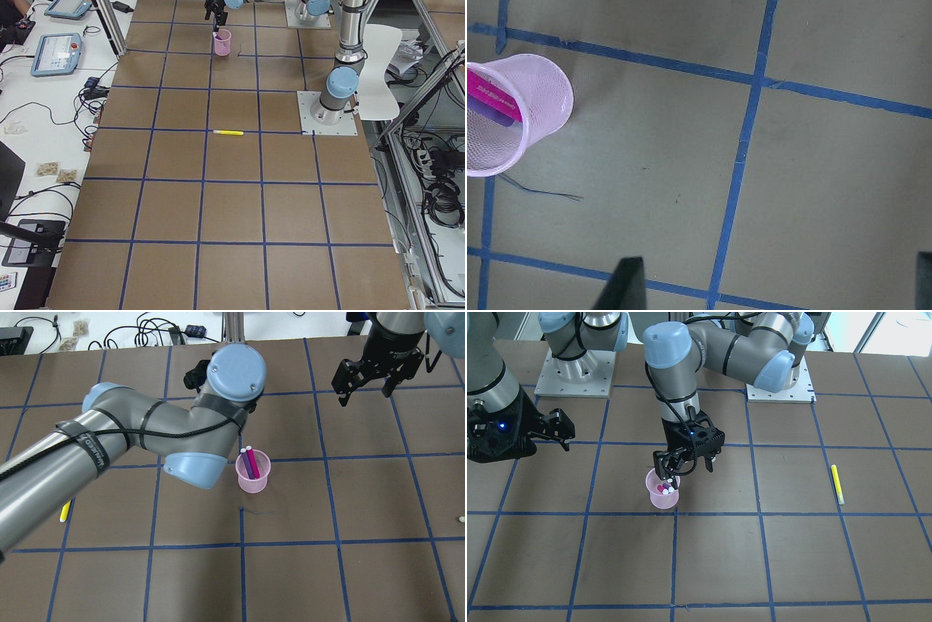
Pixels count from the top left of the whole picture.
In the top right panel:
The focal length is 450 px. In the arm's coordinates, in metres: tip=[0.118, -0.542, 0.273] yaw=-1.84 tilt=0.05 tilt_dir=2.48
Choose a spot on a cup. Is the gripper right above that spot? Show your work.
Cup: pixel (492, 125)
Where the gripper would land: (763, 117)
Gap right in the image ≈ -0.250 m
Gap up in the image ≈ 0.004 m
Image right, in the arm's axes = (cos(yaw), sin(yaw)) = (cos(-1.84), sin(-1.84)) = (-0.266, -0.964)
Image up, in the arm's axes = (-sin(yaw), cos(yaw)) = (0.964, -0.266)
Move = gap right * image right + gap up * image up = -0.250 * (-0.266, -0.964) + 0.004 * (0.964, -0.266) = (0.070, 0.240) m
Target = tip + move = (0.118, -0.542) + (0.070, 0.240) = (0.188, -0.302) m
Length of the move = sqrt(0.070^2 + 0.240^2) = 0.250 m
Lined up (within 0.02 m)? 0.250 >= 0.02, so no
